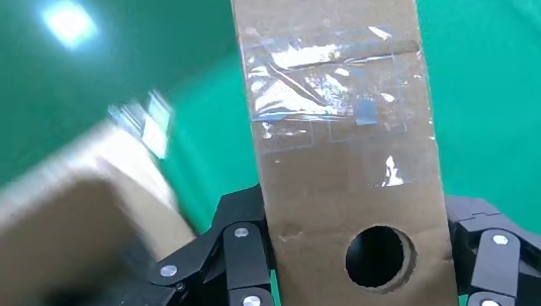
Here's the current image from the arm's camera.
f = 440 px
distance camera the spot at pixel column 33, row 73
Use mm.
595 millimetres.
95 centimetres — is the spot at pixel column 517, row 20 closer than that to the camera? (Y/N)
Y.
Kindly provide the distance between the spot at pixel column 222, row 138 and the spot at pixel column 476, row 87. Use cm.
33.2 centimetres.
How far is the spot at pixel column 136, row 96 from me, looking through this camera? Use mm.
580 millimetres.
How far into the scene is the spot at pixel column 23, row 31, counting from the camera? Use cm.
61.1 centimetres.
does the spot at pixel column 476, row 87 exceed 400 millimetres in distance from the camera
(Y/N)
Y.
